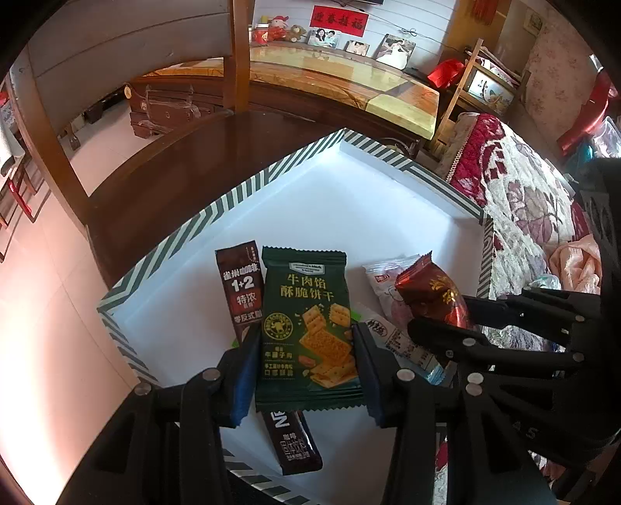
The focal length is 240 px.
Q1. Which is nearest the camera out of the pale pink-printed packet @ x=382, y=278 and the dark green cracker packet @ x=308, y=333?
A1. The dark green cracker packet.

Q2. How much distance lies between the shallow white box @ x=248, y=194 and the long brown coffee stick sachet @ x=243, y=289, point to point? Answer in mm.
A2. Roughly 102 millimeters.

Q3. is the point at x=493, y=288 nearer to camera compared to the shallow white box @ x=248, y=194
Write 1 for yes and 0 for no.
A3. 0

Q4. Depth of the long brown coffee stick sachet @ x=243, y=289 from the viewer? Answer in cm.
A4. Roughly 13.2 centimeters.

